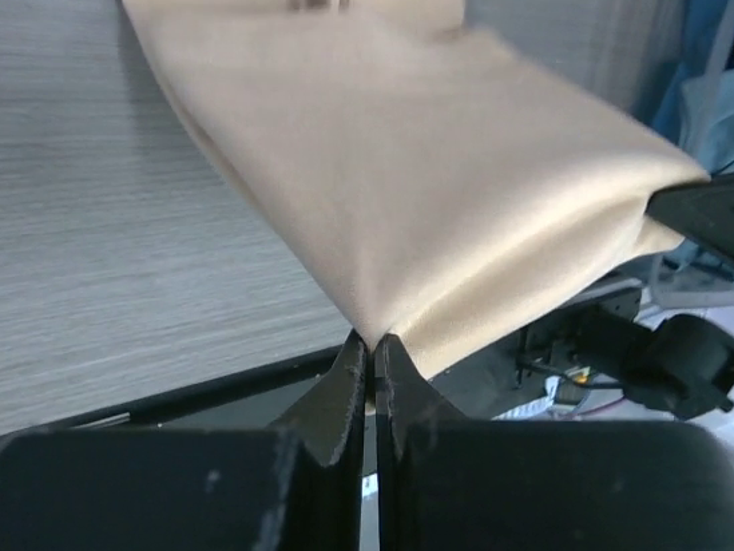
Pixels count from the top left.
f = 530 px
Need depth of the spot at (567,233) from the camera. 21.4 centimetres
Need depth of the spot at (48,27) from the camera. 23.5 centimetres
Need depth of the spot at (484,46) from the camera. 33.3 centimetres
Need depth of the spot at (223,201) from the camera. 30.0 centimetres
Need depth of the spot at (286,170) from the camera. 19.8 centimetres
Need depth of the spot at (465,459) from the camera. 3.5 centimetres
